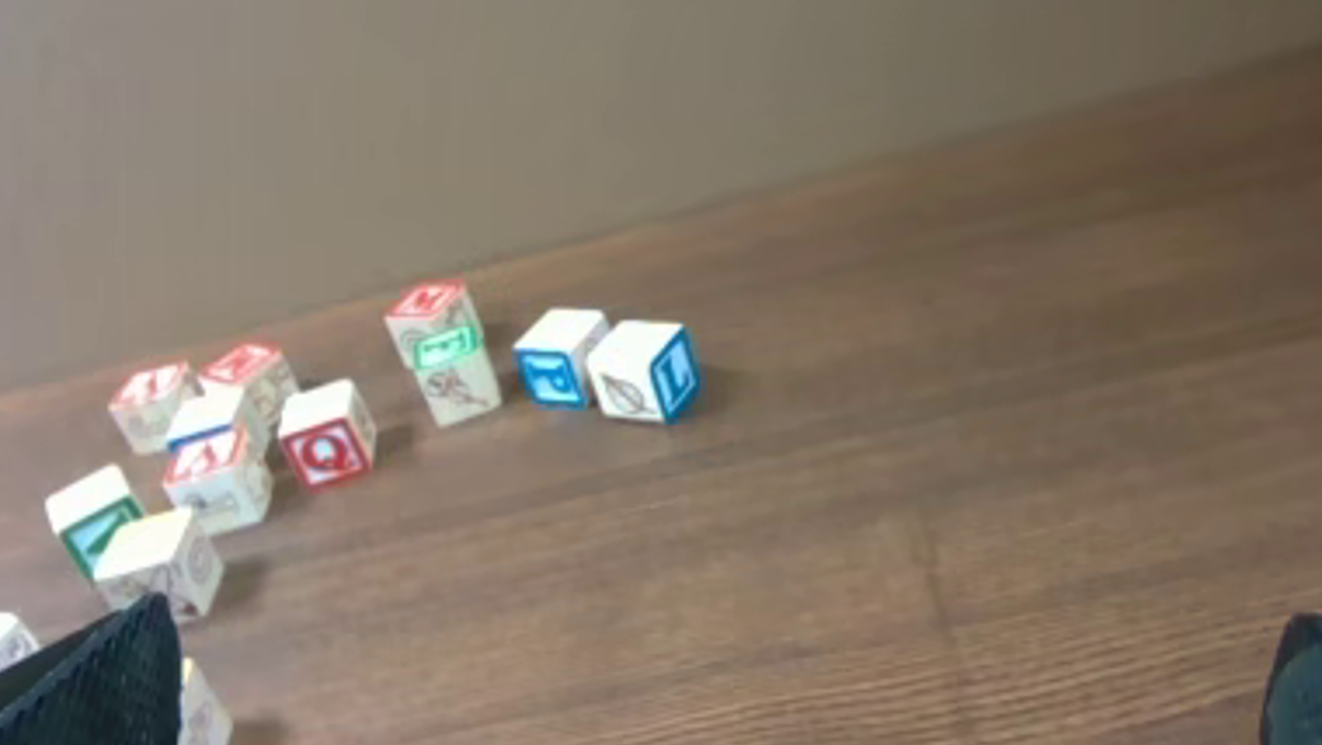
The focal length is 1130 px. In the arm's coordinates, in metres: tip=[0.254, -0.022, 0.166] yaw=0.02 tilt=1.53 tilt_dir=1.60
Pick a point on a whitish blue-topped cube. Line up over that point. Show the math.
Whitish blue-topped cube: at (568, 332)
Going straight down, the gripper lands: below the picture
Error right in the picture ~ -0.106 m
Error up in the picture ~ 0.344 m
Picture right, in the arm's axes = (cos(yaw), sin(yaw)) = (cos(0.02), sin(0.02)) = (1.000, 0.020)
Picture up, in the arm's axes = (-sin(yaw), cos(yaw)) = (-0.020, 1.000)
Move = error right * picture right + error up * picture up = -0.106 * (1.000, 0.020) + 0.344 * (-0.020, 1.000) = (-0.113, 0.342) m
New position = tip + move = (0.254, -0.022) + (-0.113, 0.342) = (0.141, 0.320) m
Length of the move = sqrt((-0.113)**2 + 0.342**2) = 0.360 m
Lined up before moving (within 0.02 m)? 0.360 >= 0.02, so no
